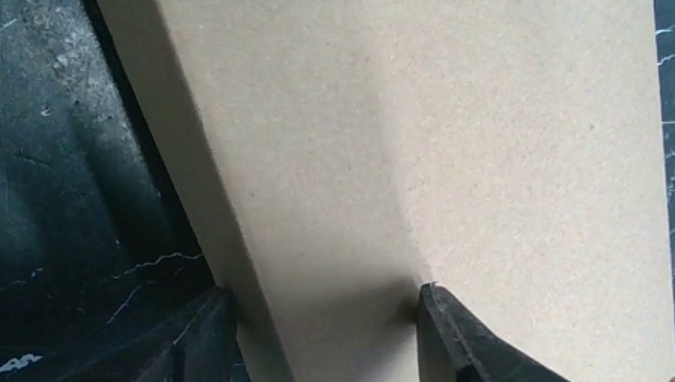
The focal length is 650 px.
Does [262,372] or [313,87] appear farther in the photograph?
[262,372]

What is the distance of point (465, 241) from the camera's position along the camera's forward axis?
0.15 meters

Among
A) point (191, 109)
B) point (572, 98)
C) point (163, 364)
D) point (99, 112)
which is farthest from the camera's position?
point (572, 98)

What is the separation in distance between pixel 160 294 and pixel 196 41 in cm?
6.4

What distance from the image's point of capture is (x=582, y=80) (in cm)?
16.4

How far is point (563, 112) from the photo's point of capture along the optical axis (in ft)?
0.53

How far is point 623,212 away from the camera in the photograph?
0.602 feet

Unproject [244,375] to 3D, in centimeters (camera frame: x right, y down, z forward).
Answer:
(-2.4, 4.7, 16.5)

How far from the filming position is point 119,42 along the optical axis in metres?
0.13

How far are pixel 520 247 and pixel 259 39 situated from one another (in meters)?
0.09

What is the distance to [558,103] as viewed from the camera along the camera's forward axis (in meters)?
0.16

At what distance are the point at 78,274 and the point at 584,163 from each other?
0.13 metres

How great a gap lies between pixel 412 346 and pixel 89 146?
0.274 feet

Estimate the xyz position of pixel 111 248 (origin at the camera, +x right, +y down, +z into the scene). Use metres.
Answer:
(-0.049, 0.013, 0.142)

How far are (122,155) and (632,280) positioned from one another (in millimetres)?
148

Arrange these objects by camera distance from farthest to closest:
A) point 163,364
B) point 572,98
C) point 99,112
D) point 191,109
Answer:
point 572,98, point 99,112, point 191,109, point 163,364

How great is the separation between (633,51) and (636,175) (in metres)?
0.04

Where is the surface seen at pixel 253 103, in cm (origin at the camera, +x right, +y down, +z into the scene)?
(-1.5, -1.6, 12.0)

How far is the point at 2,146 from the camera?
5.05 inches

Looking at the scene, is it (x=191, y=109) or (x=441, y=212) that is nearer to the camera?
(x=191, y=109)

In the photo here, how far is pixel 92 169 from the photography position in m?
0.14

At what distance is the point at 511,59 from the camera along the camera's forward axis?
0.15m

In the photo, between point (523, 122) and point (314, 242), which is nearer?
point (314, 242)
